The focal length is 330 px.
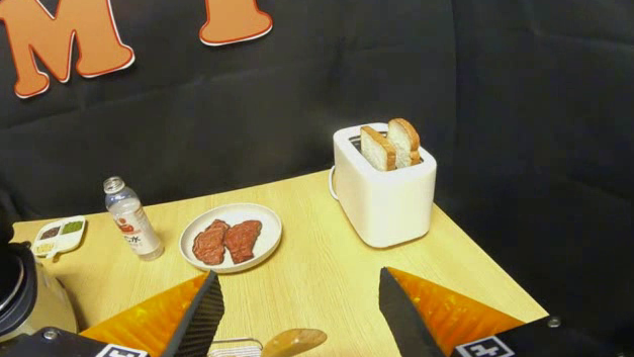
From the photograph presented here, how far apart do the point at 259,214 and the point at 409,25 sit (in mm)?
635

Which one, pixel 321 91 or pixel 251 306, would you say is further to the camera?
pixel 321 91

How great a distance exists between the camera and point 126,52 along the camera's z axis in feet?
1.93

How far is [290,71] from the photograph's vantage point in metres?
0.72

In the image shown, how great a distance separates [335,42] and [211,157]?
17.51 inches

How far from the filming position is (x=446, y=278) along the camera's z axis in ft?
1.49

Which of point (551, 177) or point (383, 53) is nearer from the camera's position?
point (551, 177)

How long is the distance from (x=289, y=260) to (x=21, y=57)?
0.83 meters

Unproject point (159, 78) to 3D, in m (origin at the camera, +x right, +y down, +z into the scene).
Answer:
(-0.363, -0.253, 0.648)

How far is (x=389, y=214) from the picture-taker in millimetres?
496

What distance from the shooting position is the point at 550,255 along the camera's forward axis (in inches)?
25.79

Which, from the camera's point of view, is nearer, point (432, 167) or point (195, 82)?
point (432, 167)

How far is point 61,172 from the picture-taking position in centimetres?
69.9

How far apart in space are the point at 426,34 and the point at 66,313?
1.03 m

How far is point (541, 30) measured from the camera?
50.6cm

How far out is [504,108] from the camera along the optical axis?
0.70m

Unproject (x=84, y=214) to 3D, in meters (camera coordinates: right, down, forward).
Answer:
(-0.661, 0.147, 0.756)

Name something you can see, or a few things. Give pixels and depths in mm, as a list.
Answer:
- wooden spoon (276, 348): 250 mm
- white toaster (384, 201): 481 mm
- small bottle (132, 216): 532 mm
- wooden table (332, 287): 485 mm
